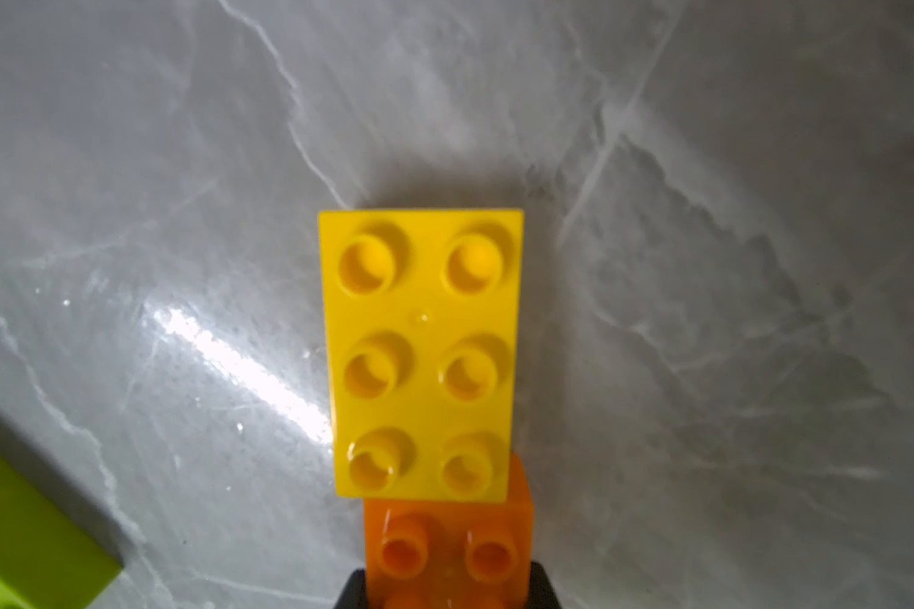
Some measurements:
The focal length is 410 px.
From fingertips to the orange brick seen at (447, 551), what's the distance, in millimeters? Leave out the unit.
24

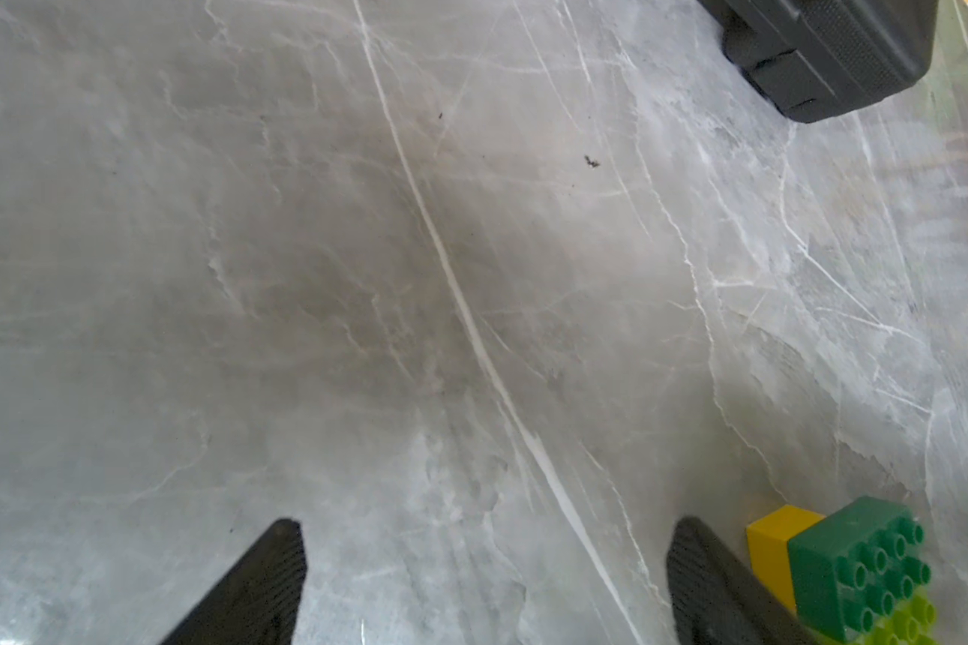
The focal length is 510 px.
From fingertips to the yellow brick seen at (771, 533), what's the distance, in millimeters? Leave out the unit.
190

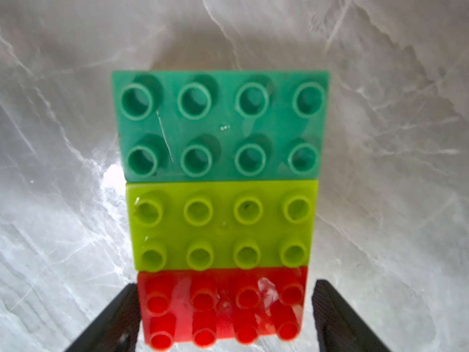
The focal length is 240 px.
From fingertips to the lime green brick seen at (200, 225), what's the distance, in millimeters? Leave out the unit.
37

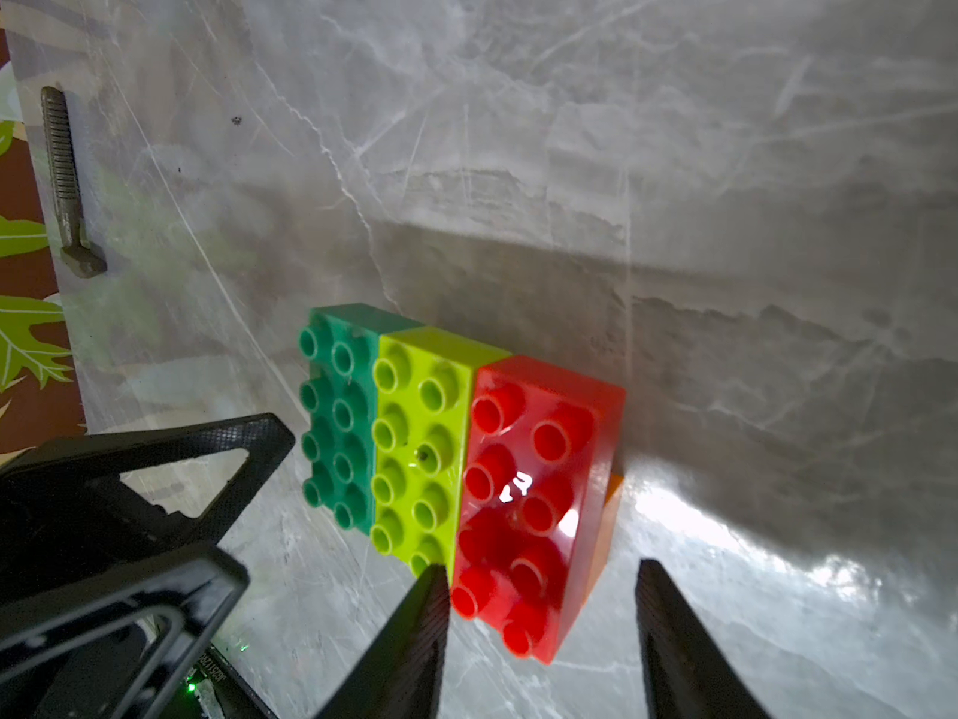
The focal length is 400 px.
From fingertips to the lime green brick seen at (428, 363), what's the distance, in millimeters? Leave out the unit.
57

